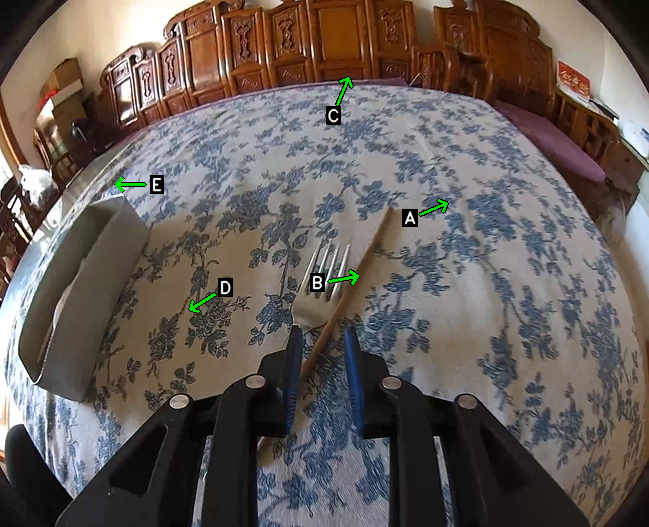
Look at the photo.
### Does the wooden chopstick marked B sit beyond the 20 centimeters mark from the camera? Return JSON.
{"value": false}

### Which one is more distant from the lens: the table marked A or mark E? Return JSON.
{"value": "mark E"}

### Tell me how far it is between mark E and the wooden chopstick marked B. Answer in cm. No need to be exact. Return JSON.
{"value_cm": 50}

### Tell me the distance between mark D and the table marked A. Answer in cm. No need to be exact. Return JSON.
{"value_cm": 23}

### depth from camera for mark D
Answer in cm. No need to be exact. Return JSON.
{"value_cm": 16}

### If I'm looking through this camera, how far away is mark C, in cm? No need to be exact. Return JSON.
{"value_cm": 89}

